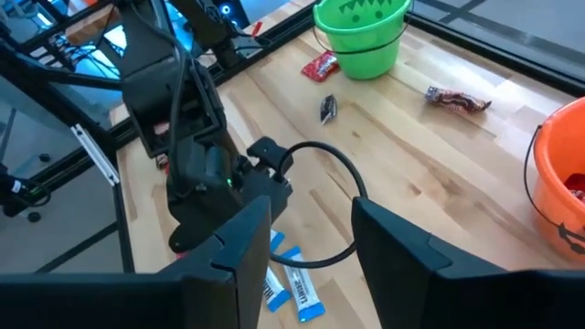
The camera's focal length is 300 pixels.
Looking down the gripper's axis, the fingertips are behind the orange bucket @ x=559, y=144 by 20 cm.
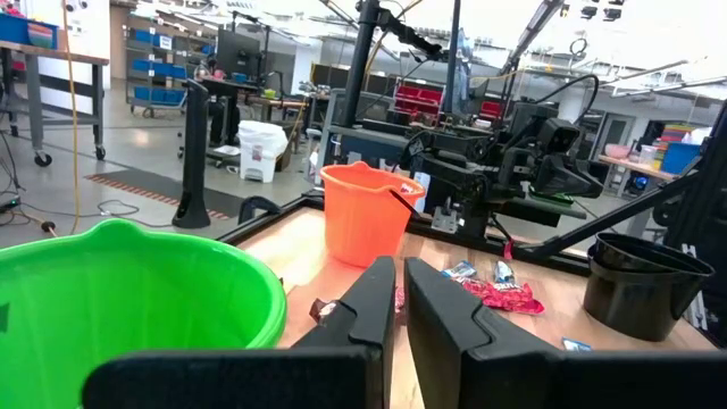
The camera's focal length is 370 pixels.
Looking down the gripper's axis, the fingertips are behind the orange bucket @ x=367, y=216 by 40 cm.
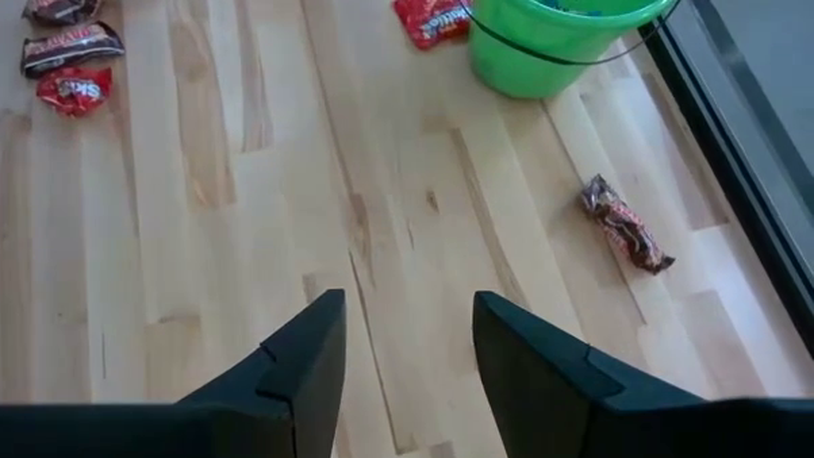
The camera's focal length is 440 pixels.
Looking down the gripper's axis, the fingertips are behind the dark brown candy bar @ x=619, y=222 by 26 cm.
